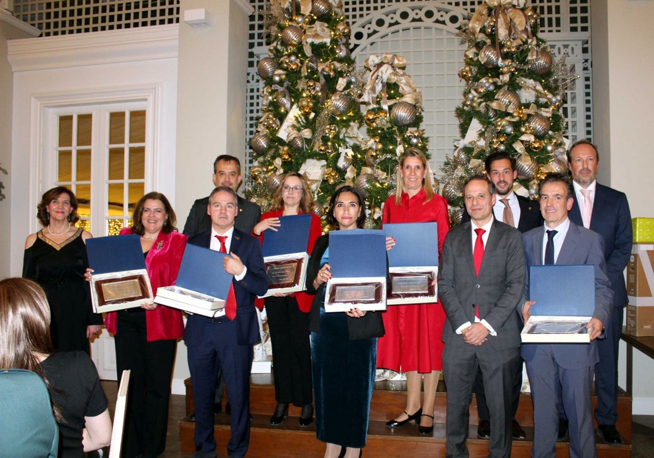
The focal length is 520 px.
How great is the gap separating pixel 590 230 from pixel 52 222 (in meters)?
3.52

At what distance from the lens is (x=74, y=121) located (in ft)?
19.0

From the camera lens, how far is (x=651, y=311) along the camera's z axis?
397 centimetres

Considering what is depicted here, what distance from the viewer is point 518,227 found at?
3.44 metres

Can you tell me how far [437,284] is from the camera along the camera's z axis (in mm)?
2965

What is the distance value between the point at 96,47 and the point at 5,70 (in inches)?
42.7

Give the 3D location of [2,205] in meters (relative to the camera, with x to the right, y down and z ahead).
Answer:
(-3.47, -0.25, 5.57)

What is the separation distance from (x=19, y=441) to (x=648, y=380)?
189 inches

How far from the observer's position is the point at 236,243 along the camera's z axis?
313 centimetres

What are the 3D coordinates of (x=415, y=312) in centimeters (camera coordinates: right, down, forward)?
(56, 53, 331)

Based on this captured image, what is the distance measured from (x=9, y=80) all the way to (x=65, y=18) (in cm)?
93

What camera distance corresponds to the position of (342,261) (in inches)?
111

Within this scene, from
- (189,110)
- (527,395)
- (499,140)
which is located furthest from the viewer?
(189,110)

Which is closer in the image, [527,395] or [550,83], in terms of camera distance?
[527,395]

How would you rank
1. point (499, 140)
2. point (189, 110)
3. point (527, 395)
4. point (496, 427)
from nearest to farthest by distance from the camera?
point (496, 427), point (527, 395), point (499, 140), point (189, 110)

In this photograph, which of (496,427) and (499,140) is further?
(499,140)

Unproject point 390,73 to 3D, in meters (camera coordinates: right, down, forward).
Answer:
(0.55, -1.33, 4.47)

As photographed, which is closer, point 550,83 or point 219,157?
point 219,157

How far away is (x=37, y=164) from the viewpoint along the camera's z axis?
5703 millimetres

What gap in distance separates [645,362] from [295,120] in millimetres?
3674

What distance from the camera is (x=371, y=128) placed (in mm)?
4484

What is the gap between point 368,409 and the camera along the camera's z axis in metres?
2.93

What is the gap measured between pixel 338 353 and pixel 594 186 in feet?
6.74
